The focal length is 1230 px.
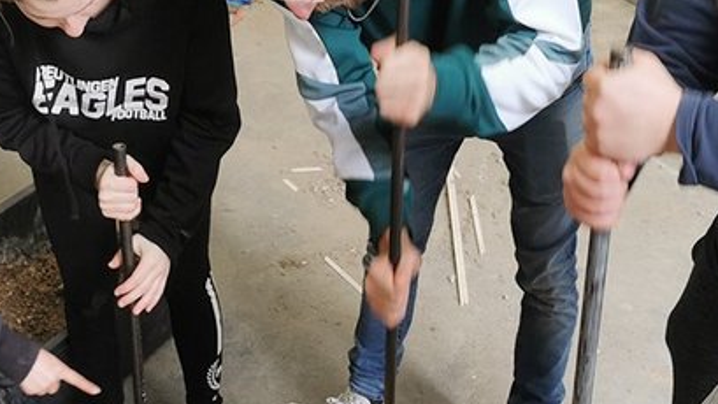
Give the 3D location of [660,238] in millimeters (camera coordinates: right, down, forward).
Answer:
(827, 101, 3417)

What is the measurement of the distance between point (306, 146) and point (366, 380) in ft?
4.37

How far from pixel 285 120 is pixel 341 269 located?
0.84 meters

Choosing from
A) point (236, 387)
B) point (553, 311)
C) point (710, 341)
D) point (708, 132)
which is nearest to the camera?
point (708, 132)

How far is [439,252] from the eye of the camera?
338 cm

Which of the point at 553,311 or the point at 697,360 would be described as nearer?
the point at 697,360

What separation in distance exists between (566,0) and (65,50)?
817 millimetres

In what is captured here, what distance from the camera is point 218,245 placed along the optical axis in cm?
338

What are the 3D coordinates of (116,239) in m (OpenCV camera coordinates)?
(-0.46, 0.07, 2.31)

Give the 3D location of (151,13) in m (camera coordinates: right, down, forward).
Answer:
(-0.34, -0.31, 2.04)

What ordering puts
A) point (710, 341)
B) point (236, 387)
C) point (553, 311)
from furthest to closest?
point (236, 387) > point (553, 311) > point (710, 341)

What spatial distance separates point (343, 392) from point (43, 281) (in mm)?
763

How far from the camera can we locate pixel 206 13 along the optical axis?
209 cm

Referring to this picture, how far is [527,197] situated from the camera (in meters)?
2.26

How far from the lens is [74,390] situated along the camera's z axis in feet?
8.54

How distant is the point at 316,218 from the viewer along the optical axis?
351 centimetres

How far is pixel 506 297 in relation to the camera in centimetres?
322

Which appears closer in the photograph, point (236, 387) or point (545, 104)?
point (545, 104)

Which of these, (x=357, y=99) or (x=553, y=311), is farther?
(x=553, y=311)

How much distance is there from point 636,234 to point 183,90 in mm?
1682

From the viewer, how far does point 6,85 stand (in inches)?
83.8

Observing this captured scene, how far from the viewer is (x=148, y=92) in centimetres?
214

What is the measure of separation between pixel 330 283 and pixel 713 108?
1.98m
